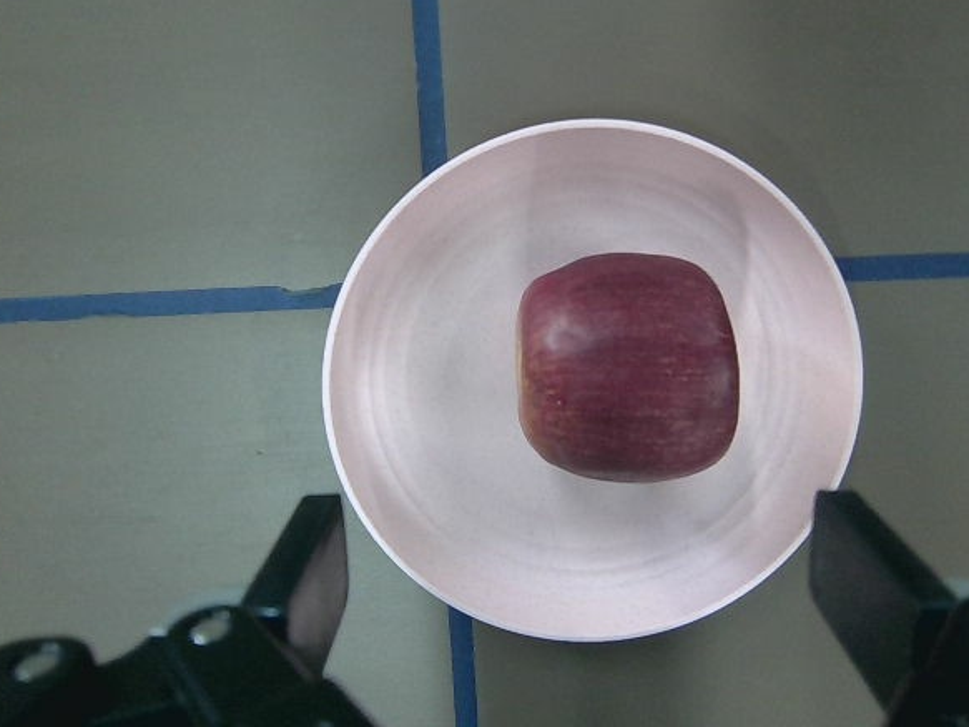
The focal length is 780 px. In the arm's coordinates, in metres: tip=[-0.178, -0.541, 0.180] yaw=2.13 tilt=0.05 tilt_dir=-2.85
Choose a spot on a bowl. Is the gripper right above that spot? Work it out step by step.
Bowl: at (542, 551)
Where the gripper would land: (561, 415)
Gap right in the picture ≈ -0.005 m
Gap up in the picture ≈ -0.078 m
Picture right, in the arm's axes = (cos(yaw), sin(yaw)) = (cos(2.13), sin(2.13)) = (-0.531, 0.848)
Picture up, in the arm's axes = (-sin(yaw), cos(yaw)) = (-0.848, -0.531)
Move = gap right × picture right + gap up × picture up = -0.005 × (-0.531, 0.848) + (-0.078) × (-0.848, -0.531) = (0.069, 0.037) m
Goal = tip + move = (-0.178, -0.541) + (0.069, 0.037) = (-0.109, -0.504) m
Length of the move = √(0.069² + 0.037²) = 0.078 m
Lined up (within 0.02 m)? 0.078 ≥ 0.02, so no
